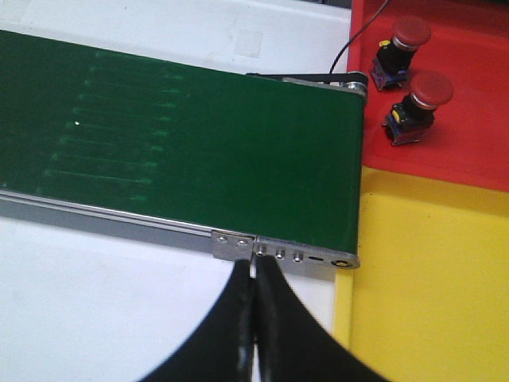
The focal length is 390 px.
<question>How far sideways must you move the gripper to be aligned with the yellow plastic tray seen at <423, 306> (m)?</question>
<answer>Roughly 0.145 m to the right.</answer>
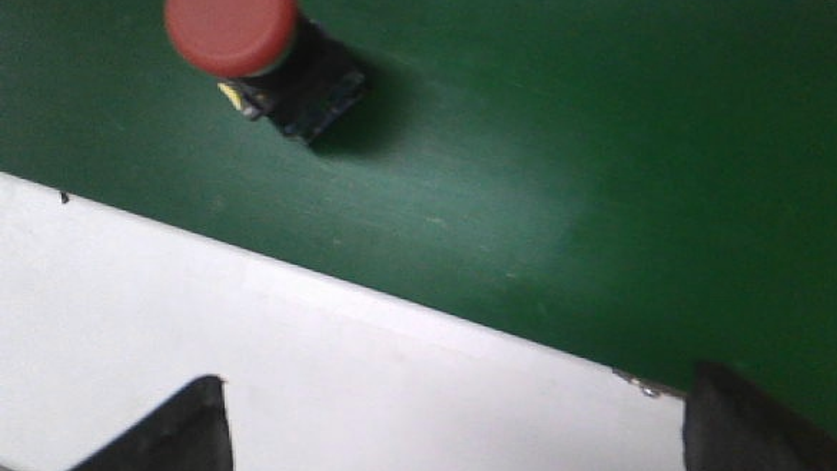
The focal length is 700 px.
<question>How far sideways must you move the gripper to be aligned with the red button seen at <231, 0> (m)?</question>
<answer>Roughly 0.063 m to the left.</answer>
